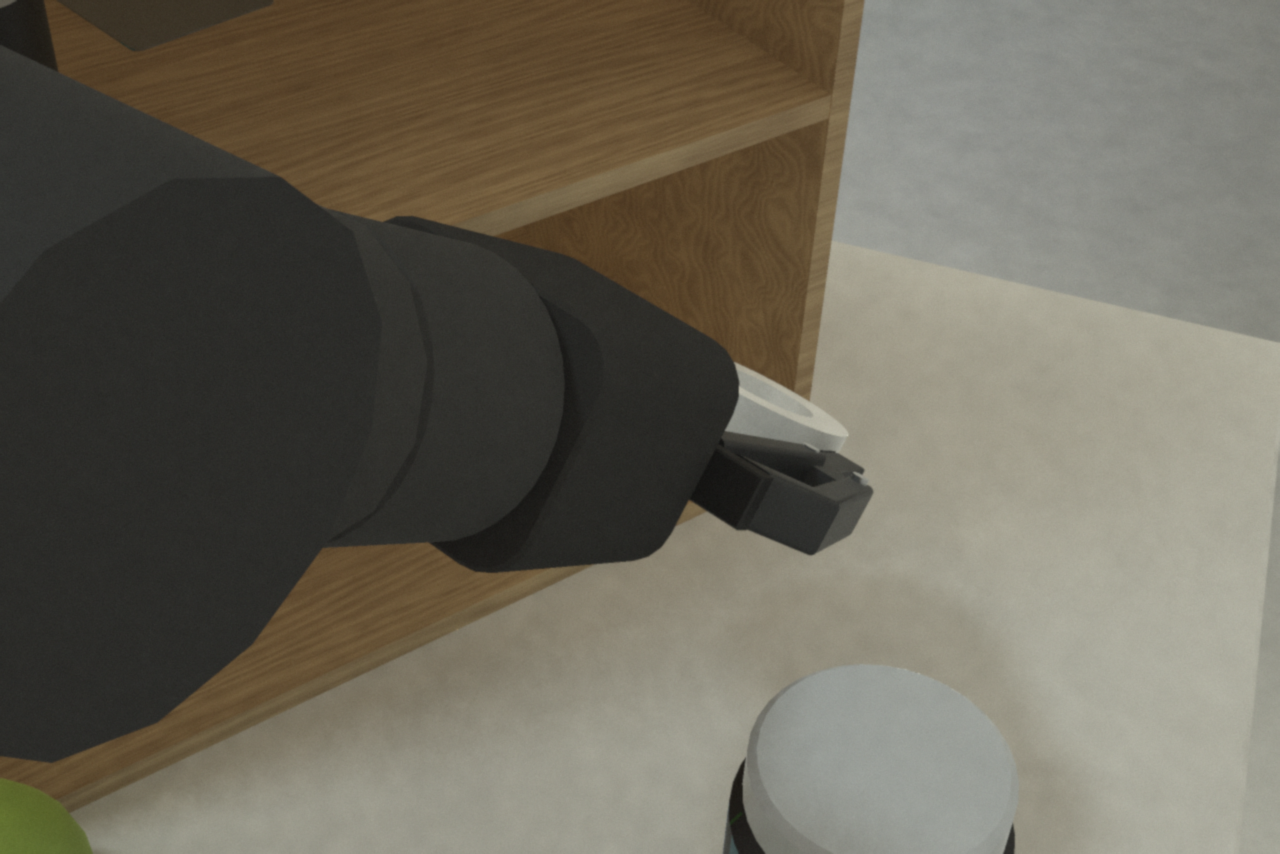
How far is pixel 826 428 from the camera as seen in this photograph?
457 mm

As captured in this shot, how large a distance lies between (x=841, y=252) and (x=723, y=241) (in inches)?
5.95

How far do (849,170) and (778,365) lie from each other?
73.55 inches

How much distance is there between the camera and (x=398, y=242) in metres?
0.286

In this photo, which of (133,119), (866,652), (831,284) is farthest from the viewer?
(831,284)

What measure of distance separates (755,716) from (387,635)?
0.123m

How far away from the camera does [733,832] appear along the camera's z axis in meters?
0.365

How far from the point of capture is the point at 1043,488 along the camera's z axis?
0.632 meters

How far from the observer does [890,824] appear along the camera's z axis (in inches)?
13.54

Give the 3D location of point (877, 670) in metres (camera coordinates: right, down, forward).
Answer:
(0.053, 0.054, 0.376)

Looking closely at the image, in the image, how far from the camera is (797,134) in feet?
1.802

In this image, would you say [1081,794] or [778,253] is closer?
[1081,794]

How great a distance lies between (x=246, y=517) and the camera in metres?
0.223

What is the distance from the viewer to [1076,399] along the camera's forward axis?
2.211 feet

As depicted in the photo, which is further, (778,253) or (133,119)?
(778,253)

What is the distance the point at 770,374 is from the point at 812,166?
9.3 cm

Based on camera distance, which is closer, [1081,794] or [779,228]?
[1081,794]

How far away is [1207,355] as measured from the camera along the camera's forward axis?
2.296 ft

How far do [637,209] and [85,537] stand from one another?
46.6 cm

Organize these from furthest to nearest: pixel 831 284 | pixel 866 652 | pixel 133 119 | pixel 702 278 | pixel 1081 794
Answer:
pixel 831 284, pixel 702 278, pixel 866 652, pixel 1081 794, pixel 133 119

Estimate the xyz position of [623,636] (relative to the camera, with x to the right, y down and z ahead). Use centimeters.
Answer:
(-0.6, 7.1, 56.7)

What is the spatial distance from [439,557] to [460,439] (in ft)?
0.981

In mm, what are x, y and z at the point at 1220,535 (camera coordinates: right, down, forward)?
(213, 40, 617)
